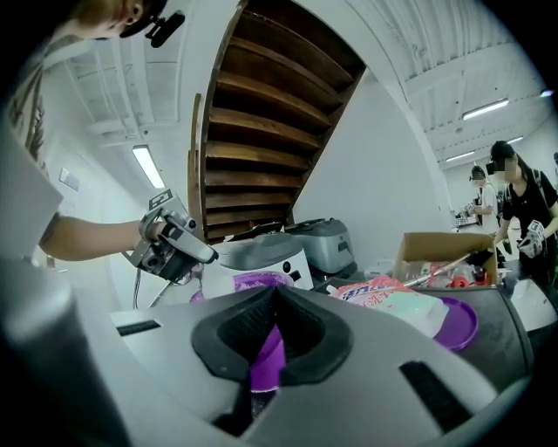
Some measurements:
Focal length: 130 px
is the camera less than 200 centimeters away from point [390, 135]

Yes

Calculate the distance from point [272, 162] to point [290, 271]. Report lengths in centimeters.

106.6 centimeters

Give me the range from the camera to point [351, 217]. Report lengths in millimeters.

1242 millimeters

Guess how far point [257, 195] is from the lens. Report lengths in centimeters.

161.7 centimeters

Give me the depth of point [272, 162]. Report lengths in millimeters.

1260 millimeters

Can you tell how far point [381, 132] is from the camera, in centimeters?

86.8 centimeters

